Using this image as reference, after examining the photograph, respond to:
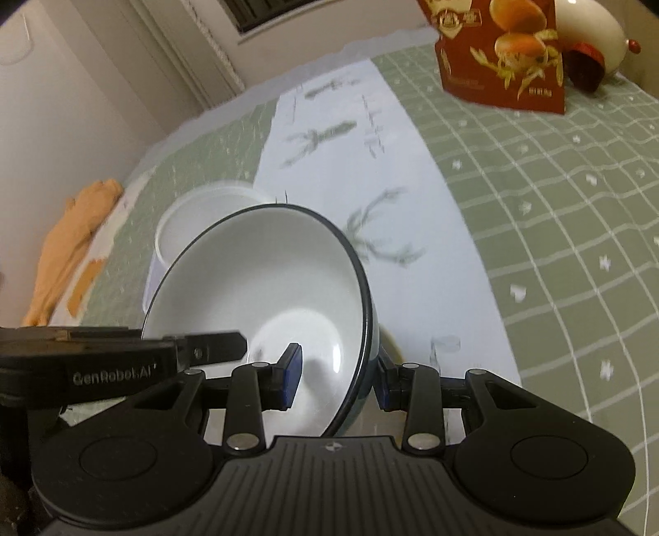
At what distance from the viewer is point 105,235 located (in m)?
0.817

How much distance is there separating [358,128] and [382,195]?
0.694 feet

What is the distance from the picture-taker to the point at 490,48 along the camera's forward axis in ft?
1.085

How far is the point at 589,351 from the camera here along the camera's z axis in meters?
0.173

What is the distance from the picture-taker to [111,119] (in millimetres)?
1229

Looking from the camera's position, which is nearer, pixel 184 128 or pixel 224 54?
pixel 184 128

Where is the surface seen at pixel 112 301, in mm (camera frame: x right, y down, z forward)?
(-472, 46, 528)

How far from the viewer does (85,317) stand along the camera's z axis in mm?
558

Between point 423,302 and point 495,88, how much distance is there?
0.388 metres

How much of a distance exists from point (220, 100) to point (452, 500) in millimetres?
2419

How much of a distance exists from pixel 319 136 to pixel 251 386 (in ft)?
1.791

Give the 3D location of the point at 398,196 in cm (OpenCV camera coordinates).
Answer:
(7.6, -10.0, 35.6)

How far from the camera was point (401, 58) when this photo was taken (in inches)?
26.13

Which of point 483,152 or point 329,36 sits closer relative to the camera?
point 483,152

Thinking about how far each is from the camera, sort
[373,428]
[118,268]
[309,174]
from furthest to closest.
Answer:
[118,268] → [309,174] → [373,428]

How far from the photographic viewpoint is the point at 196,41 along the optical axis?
1502 millimetres

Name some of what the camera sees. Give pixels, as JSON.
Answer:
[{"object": "orange cloth", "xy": [70, 243]}]

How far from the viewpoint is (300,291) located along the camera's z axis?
0.173 meters
